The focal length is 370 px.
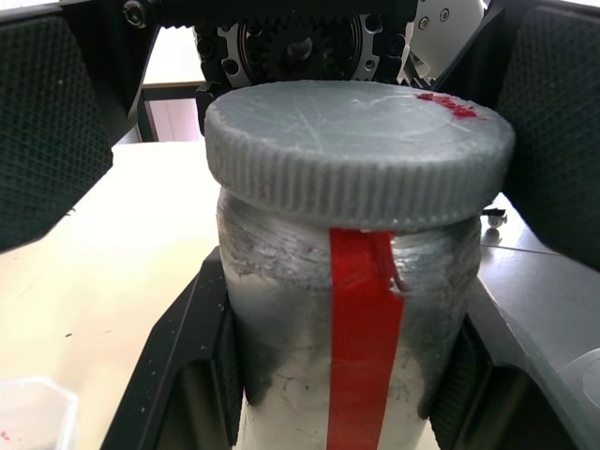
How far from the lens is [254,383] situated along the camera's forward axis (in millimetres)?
70

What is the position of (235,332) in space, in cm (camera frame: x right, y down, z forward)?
(-1.2, 2.0, 6.8)

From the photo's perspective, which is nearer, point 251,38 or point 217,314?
point 217,314

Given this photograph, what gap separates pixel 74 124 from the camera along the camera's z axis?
62mm

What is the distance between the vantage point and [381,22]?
0.285ft

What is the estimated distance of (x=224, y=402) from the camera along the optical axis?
0.064 metres

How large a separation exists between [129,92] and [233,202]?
0.045m

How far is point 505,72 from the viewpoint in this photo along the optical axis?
0.063 m

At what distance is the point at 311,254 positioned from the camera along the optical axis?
0.055 m

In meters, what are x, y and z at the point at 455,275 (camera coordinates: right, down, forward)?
(0.024, 0.008, 0.058)

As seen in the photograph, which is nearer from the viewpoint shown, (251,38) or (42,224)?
(42,224)

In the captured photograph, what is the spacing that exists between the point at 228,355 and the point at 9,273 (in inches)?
15.52

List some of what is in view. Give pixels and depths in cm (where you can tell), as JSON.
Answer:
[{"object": "grey lid", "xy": [357, 149]}, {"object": "jar", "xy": [361, 348], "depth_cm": 5.8}, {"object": "box", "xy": [32, 412]}]

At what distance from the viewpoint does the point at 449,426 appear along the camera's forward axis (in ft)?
0.215

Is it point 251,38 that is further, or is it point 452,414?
point 251,38

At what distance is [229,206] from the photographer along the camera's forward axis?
60 mm
